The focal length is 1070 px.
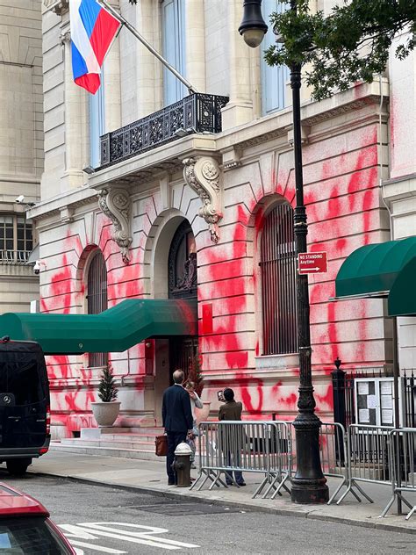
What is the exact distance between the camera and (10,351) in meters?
20.5

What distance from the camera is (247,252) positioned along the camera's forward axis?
992 inches

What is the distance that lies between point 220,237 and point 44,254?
1108 cm

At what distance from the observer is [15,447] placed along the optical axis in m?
20.2

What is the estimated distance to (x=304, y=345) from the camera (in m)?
15.7

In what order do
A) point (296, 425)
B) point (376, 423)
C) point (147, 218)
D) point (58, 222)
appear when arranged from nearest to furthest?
point (296, 425) < point (376, 423) < point (147, 218) < point (58, 222)

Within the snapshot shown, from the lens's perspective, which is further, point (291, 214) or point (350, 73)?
point (291, 214)

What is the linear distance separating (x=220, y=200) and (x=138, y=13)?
7.01 meters

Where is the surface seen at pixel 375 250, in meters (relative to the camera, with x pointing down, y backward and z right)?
(-0.48, -19.44, 3.03)

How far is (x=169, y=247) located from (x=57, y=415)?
299 inches

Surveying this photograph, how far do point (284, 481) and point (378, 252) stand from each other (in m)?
5.05

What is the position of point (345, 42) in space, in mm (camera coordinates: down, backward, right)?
(-2920, -13344, 1708)

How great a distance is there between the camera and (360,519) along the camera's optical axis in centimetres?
1361

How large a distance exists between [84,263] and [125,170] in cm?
562

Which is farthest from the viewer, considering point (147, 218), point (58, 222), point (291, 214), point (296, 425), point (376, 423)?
point (58, 222)

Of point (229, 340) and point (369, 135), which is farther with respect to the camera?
point (229, 340)

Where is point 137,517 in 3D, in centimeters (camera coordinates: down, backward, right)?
(330, -1473, -97)

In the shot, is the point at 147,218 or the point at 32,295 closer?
the point at 147,218

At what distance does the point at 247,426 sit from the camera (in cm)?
1670

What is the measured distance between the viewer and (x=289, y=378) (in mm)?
23453

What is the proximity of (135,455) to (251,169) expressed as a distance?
23.6 feet

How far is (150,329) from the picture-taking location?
26984 mm

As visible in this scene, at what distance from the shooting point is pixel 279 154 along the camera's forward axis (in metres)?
24.1
